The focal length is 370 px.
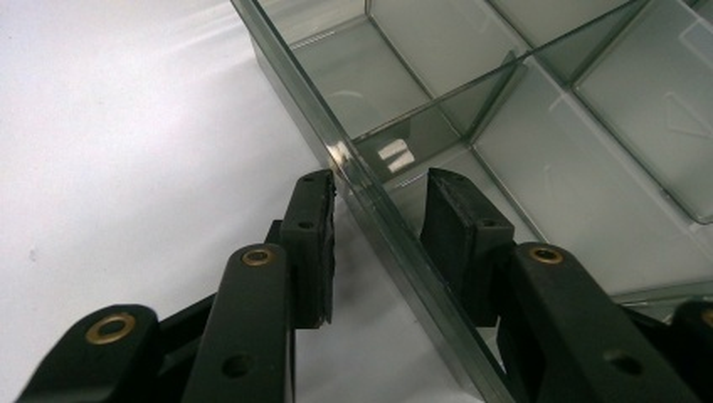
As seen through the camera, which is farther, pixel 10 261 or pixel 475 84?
pixel 10 261

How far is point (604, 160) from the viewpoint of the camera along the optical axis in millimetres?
81

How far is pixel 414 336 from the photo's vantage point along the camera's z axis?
103 mm

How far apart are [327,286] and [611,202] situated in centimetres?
6.9

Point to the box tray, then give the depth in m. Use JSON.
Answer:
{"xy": [370, 180], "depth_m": 0.072}

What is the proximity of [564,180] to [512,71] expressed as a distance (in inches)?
1.25

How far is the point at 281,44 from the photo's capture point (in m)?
0.08

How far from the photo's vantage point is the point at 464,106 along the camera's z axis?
0.302 feet

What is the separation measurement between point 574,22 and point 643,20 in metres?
0.02

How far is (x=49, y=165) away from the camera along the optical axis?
0.11m

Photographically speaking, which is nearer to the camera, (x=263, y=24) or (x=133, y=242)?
(x=263, y=24)

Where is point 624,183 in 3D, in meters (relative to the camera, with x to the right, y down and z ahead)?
(0.059, -0.004, 0.080)

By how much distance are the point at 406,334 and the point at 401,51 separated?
0.10 m

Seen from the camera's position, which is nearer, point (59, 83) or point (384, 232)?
point (384, 232)

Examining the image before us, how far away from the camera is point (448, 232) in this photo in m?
0.08

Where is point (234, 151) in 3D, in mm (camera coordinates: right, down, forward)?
(-40, -16, 119)

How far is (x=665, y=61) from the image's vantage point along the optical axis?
10.4cm

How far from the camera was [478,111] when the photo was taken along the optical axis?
0.10 m
